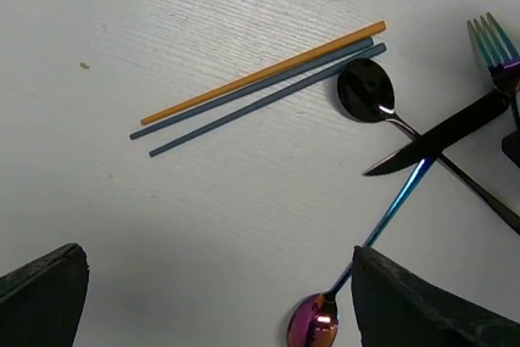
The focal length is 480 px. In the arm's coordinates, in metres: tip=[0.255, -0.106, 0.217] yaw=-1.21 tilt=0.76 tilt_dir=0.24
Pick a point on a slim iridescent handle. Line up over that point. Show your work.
Slim iridescent handle: pixel (426, 162)
Going straight down, the gripper lands at: (198, 189)
Error right in the image ≈ 0.173 m
Error up in the image ≈ 0.019 m
Image right, in the arm's axes = (cos(yaw), sin(yaw)) = (cos(-1.21), sin(-1.21)) = (0.353, -0.936)
Image up, in the arm's axes = (-sin(yaw), cos(yaw)) = (0.936, 0.353)
Move = error right × image right + error up × image up = 0.173 × (0.353, -0.936) + 0.019 × (0.936, 0.353) = (0.079, -0.155) m
Goal = tip + move = (0.255, -0.106) + (0.079, -0.155) = (0.334, -0.261) m
Length of the move = √(0.079² + (-0.155)²) = 0.174 m
Lined up to begin with (within 0.02 m)? 0.174 ≥ 0.02, so no
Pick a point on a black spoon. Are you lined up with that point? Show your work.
Black spoon: pixel (367, 95)
Going straight down, the gripper lands at: (198, 189)
Error right in the image ≈ 0.118 m
Error up in the image ≈ 0.068 m
Image right, in the arm's axes = (cos(yaw), sin(yaw)) = (cos(-1.21), sin(-1.21)) = (0.353, -0.936)
Image up, in the arm's axes = (-sin(yaw), cos(yaw)) = (0.936, 0.353)
Move = error right × image right + error up × image up = 0.118 × (0.353, -0.936) + 0.068 × (0.936, 0.353) = (0.105, -0.086) m
Goal = tip + move = (0.255, -0.106) + (0.105, -0.086) = (0.360, -0.192) m
Length of the move = √(0.105² + (-0.086)²) = 0.136 m
Lined up (within 0.02 m)? 0.136 ≥ 0.02, so no
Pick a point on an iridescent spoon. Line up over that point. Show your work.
Iridescent spoon: pixel (312, 329)
Going straight down, the gripper lands at: (198, 189)
Error right in the image ≈ 0.082 m
Error up in the image ≈ -0.103 m
Image right, in the arm's axes = (cos(yaw), sin(yaw)) = (cos(-1.21), sin(-1.21)) = (0.353, -0.936)
Image up, in the arm's axes = (-sin(yaw), cos(yaw)) = (0.936, 0.353)
Move = error right × image right + error up × image up = 0.082 × (0.353, -0.936) + (-0.103) × (0.936, 0.353) = (-0.067, -0.113) m
Goal = tip + move = (0.255, -0.106) + (-0.067, -0.113) = (0.188, -0.219) m
Length of the move = √((-0.067)² + (-0.113)²) = 0.131 m
Lined up to begin with (within 0.02 m)? 0.131 ≥ 0.02, so no
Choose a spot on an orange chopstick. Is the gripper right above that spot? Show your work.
Orange chopstick: pixel (380, 27)
Going straight down, the gripper lands at: (198, 189)
Error right in the image ≈ 0.132 m
Error up in the image ≈ 0.117 m
Image right, in the arm's axes = (cos(yaw), sin(yaw)) = (cos(-1.21), sin(-1.21)) = (0.353, -0.936)
Image up, in the arm's axes = (-sin(yaw), cos(yaw)) = (0.936, 0.353)
Move = error right × image right + error up × image up = 0.132 × (0.353, -0.936) + 0.117 × (0.936, 0.353) = (0.156, -0.082) m
Goal = tip + move = (0.255, -0.106) + (0.156, -0.082) = (0.411, -0.188) m
Length of the move = √(0.156² + (-0.082)²) = 0.176 m
Lined up (within 0.02 m)? 0.176 ≥ 0.02, so no
